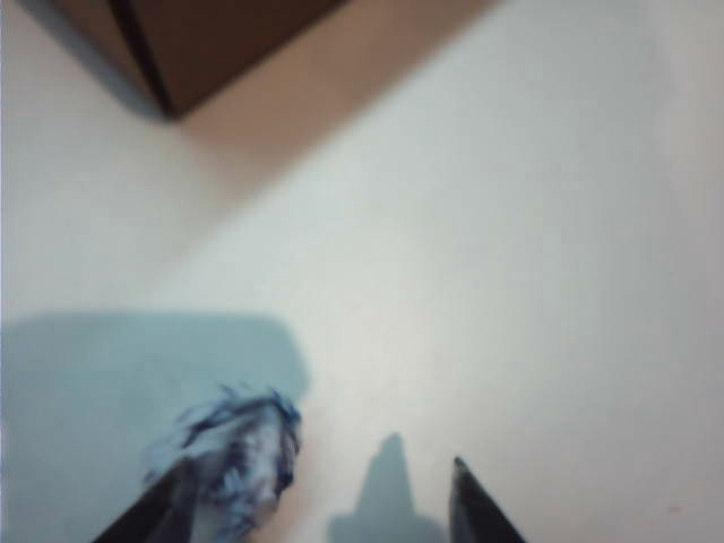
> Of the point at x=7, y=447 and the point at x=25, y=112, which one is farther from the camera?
The point at x=25, y=112, by depth.
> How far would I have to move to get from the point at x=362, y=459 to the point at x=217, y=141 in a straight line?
It comes to 10.0 cm.
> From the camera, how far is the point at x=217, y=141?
Somewhere near 15.4 cm.
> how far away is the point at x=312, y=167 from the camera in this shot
Estimated at 15.6 cm.
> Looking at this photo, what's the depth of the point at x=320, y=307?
Around 14.6 cm.
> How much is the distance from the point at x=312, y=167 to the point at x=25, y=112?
Around 8.3 cm.
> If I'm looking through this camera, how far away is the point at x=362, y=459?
Estimated at 13.7 cm.
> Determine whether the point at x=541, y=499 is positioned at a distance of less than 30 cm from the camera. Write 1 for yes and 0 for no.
1
